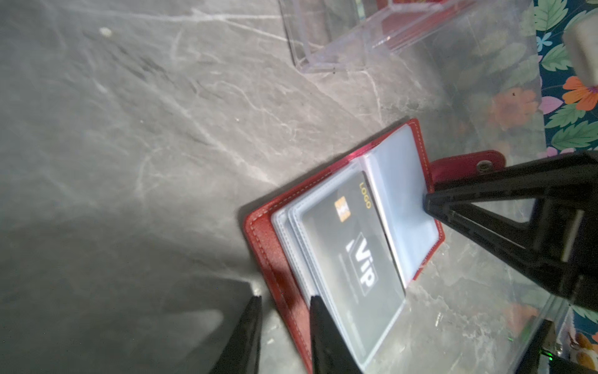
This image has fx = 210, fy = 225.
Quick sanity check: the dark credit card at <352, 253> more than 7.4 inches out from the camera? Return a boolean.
False
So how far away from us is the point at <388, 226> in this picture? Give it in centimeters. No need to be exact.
The camera is 14 centimeters from the point at <388, 226>.
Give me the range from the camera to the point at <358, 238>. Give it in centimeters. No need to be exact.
The camera is 12 centimeters from the point at <358, 238>.
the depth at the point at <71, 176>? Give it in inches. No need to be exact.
The point at <71, 176> sits about 3 inches away.
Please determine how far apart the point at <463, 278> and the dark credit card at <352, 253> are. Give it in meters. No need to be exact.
~0.18 meters
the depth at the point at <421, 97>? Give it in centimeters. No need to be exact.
Close to 18 centimeters.
